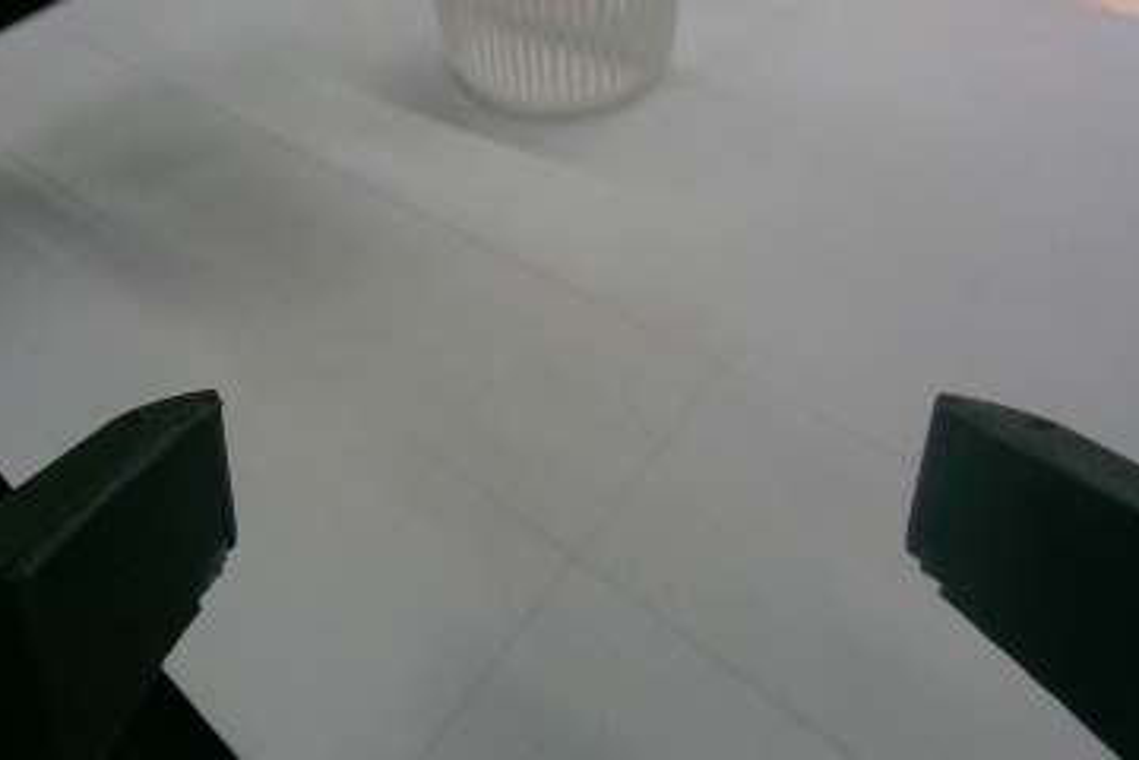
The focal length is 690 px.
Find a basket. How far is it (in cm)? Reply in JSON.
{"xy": [555, 45], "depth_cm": 31.5}
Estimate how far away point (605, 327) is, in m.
0.280
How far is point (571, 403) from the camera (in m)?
0.260
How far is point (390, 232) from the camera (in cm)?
33.0
